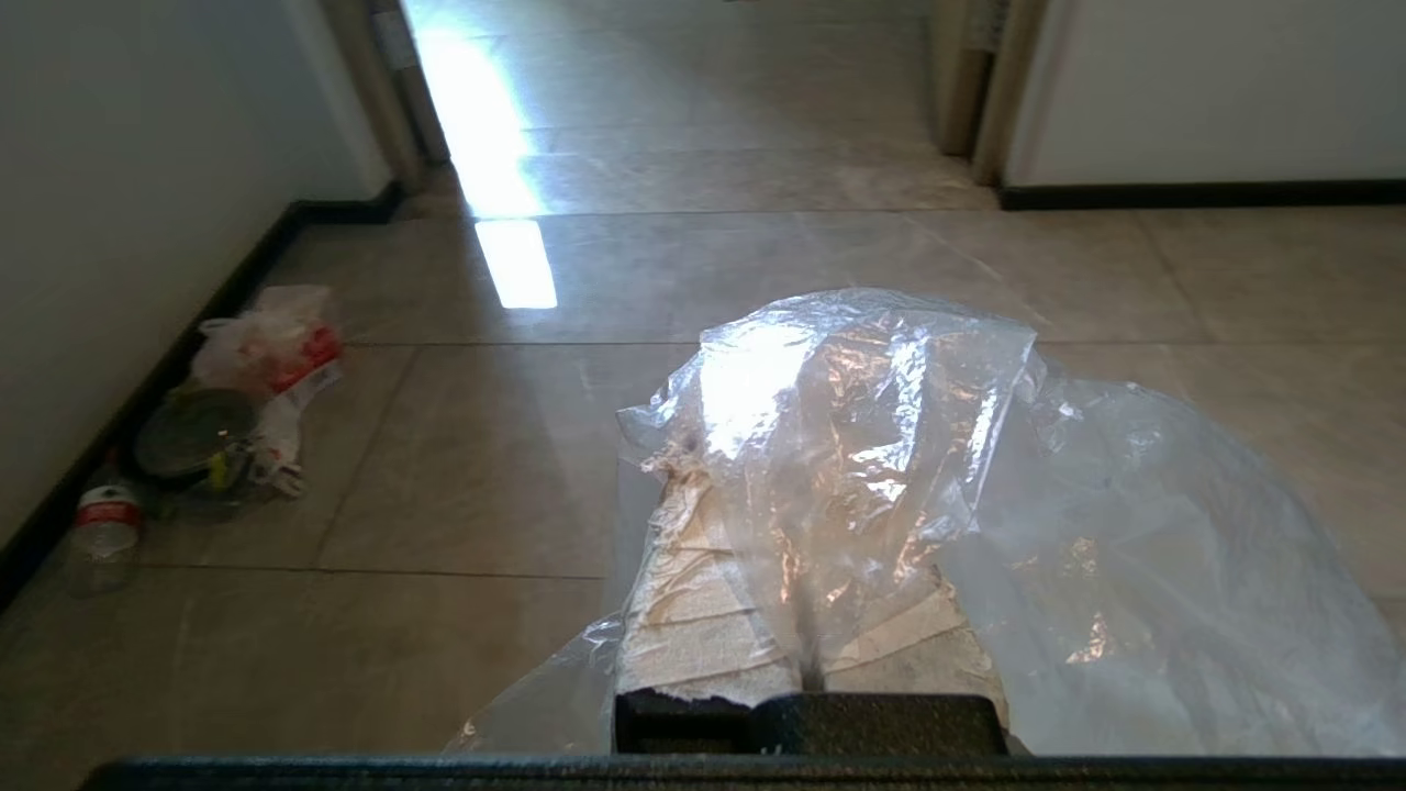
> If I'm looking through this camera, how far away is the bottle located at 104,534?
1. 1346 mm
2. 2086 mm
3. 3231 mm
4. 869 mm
4
